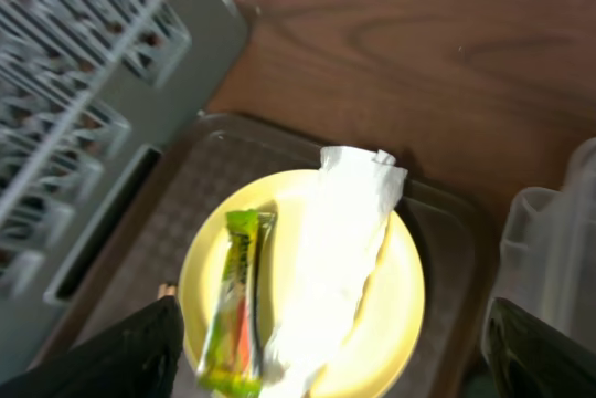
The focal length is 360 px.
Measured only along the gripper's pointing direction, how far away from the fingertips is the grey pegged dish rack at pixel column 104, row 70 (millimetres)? ~204 millimetres
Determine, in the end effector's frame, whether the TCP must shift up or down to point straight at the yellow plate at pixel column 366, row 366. down
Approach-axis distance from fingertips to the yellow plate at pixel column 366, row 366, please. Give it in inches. ~4.2 inches
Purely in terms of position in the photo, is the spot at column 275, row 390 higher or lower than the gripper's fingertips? lower
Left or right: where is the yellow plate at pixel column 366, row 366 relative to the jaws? right
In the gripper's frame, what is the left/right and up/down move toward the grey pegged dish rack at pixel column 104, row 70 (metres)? left: 0.168 metres; up: 0.048 metres
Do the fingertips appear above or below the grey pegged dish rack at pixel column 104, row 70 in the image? below
